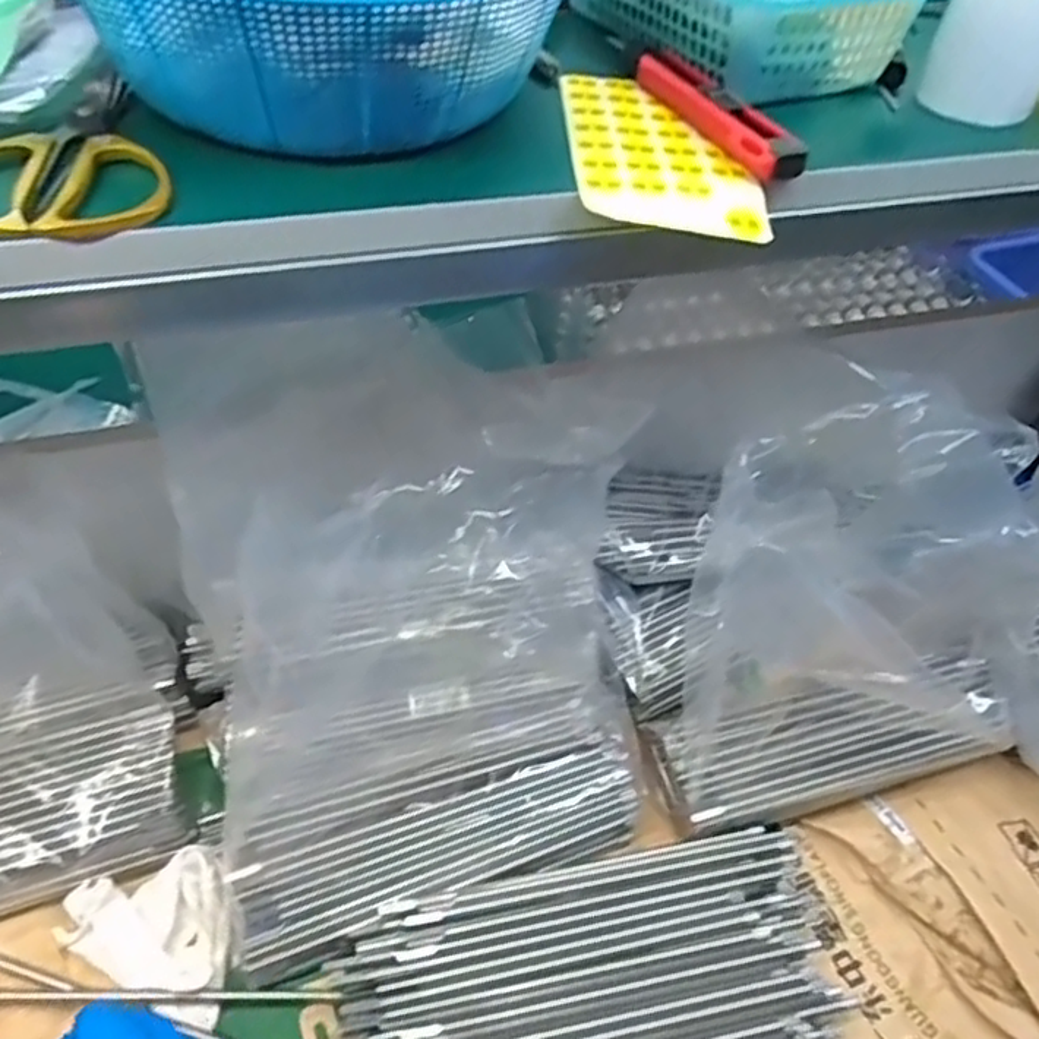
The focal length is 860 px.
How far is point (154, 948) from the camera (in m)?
0.558
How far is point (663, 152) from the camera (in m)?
0.448
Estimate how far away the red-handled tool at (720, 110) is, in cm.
46.5
